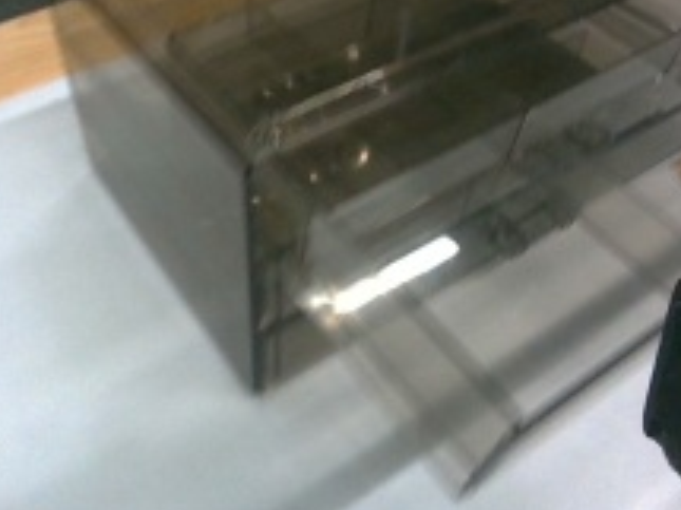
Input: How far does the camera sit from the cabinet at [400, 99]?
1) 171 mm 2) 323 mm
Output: 1
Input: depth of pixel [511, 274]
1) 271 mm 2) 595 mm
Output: 1
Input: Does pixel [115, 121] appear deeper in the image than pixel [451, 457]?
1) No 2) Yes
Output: 2
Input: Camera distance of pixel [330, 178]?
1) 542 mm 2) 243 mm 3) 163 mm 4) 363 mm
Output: 3
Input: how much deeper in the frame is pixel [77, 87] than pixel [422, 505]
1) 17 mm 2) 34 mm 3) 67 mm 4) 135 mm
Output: 2
